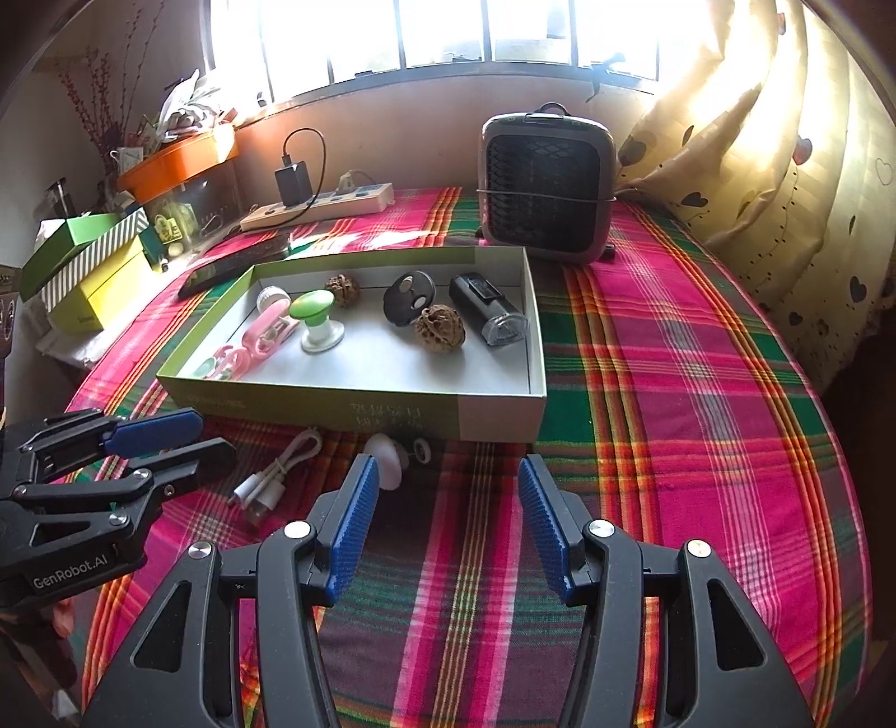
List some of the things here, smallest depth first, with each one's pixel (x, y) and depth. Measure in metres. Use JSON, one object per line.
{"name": "white USB cable", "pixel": [261, 493], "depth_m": 0.144}
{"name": "white knob", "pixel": [379, 446], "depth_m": 0.144}
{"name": "brown walnut", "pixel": [440, 328], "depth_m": 0.197}
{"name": "green cardboard box tray", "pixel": [380, 377], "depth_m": 0.204}
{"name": "green and white knob", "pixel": [321, 333], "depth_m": 0.227}
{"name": "black round plastic part", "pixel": [413, 292], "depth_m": 0.232}
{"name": "gray portable heater", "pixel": [545, 176], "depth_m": 0.234}
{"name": "brown walnut", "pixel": [345, 290], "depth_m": 0.244}
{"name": "black smartphone", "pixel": [231, 266], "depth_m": 0.344}
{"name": "white power strip", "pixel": [371, 199], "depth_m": 0.419}
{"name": "black power adapter", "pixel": [293, 181], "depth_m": 0.424}

